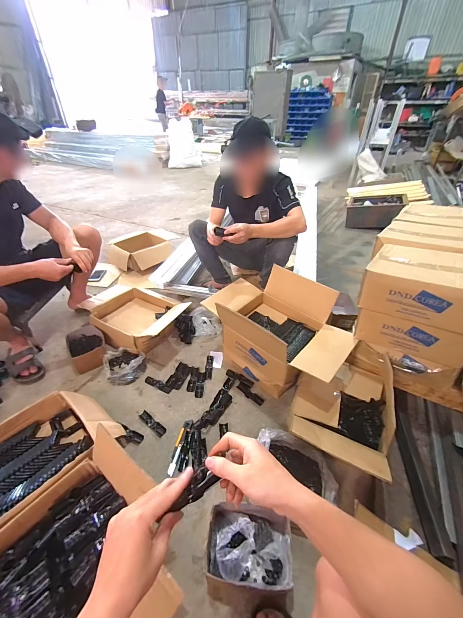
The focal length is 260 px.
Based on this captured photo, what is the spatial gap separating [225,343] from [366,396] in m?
0.561

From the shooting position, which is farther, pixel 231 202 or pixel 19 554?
pixel 231 202

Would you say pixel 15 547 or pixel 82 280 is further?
pixel 82 280

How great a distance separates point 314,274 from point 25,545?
1.506 meters

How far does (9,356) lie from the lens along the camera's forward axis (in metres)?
1.206

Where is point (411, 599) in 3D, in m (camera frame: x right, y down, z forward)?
(0.205, 0.331, 0.298)

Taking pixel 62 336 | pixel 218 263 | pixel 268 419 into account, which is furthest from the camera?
pixel 218 263

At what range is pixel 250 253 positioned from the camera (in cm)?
146.4

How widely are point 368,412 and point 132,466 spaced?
0.737 meters

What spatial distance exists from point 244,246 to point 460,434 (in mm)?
1178

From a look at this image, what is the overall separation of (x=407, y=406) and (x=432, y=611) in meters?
0.827

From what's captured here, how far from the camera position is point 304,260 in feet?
5.107

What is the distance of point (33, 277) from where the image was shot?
37.93 inches

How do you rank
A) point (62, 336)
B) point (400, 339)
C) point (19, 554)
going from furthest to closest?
1. point (62, 336)
2. point (400, 339)
3. point (19, 554)

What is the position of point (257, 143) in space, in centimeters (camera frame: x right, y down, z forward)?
(11.5, -71.9, 113.9)

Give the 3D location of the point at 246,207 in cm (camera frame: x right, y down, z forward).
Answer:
(8.1, -53.0, 136.8)

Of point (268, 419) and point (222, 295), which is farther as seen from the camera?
point (222, 295)

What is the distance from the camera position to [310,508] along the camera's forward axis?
0.342 meters

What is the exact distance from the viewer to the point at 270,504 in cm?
35.0

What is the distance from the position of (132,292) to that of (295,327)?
91.3 centimetres

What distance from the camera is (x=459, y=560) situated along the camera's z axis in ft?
2.183

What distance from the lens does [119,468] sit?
2.165ft

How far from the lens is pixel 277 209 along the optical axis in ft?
4.216
